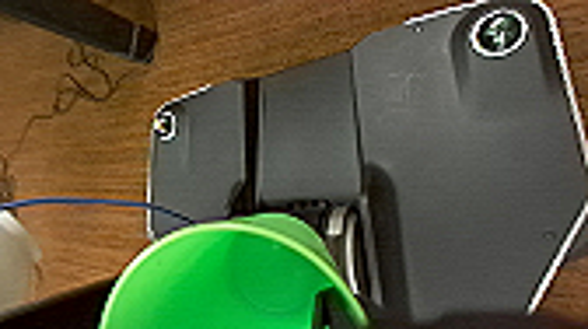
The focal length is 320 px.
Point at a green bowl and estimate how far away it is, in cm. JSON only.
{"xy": [232, 281], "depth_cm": 17.4}
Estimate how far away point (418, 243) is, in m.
0.368
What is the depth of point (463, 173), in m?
0.367
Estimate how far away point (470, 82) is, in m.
0.377
